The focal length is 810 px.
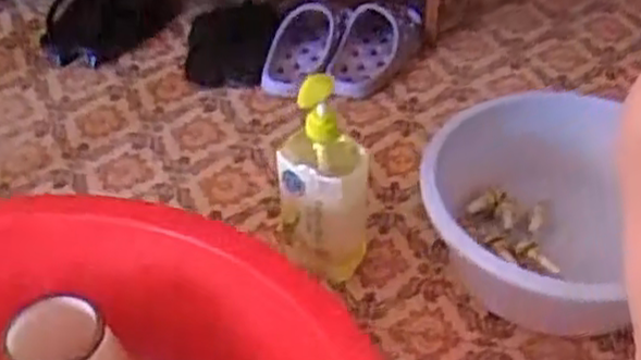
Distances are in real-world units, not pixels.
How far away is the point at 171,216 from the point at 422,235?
380mm

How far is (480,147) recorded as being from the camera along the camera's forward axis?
1.07m

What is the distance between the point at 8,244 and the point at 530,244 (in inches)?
24.48

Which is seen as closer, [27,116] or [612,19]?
[27,116]

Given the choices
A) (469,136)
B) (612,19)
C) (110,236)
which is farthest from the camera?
(612,19)

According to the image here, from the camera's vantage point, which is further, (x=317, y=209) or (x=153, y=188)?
(x=153, y=188)

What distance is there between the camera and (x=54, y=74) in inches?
55.53

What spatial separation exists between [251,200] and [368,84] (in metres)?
0.31

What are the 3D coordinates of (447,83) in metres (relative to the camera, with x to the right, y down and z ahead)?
(0.218, -0.164, 1.402)

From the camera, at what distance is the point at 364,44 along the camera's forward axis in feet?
4.97

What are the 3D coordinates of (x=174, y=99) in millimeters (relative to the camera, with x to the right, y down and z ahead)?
(-240, -131, 1366)

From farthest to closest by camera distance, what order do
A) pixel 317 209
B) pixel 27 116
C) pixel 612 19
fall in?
1. pixel 612 19
2. pixel 27 116
3. pixel 317 209

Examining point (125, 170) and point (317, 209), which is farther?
point (125, 170)

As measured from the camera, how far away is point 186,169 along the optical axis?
120.7 centimetres

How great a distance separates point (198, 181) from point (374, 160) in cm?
25.9

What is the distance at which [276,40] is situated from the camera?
1.37 metres

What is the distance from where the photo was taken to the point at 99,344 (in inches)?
31.07

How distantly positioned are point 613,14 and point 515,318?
99.6cm

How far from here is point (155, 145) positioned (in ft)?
4.26

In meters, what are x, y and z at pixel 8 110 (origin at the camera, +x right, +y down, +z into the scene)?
(-0.498, -0.110, 1.329)

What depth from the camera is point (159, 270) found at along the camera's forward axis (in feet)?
2.66

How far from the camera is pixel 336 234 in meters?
1.00

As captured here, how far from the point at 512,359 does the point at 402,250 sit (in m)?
0.22
